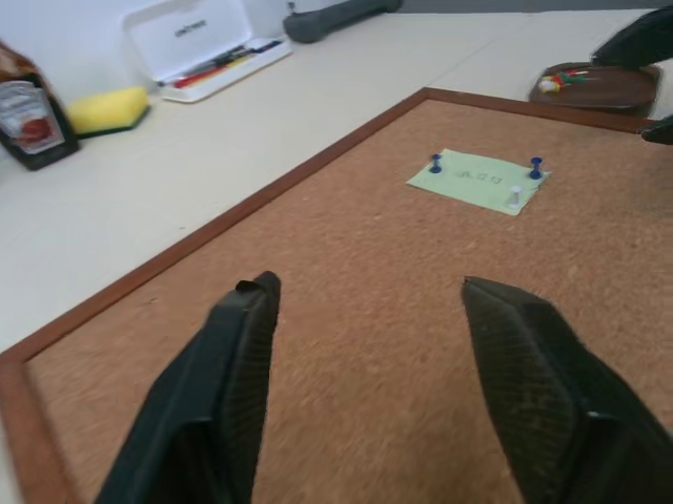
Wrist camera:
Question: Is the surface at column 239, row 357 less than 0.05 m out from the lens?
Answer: no

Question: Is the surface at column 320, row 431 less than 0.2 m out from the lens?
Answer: yes

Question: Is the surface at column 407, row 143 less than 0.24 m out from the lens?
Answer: no

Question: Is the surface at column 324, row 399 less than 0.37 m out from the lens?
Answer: yes

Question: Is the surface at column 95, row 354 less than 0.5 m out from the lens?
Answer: yes

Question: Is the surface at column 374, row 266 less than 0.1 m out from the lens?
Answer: no

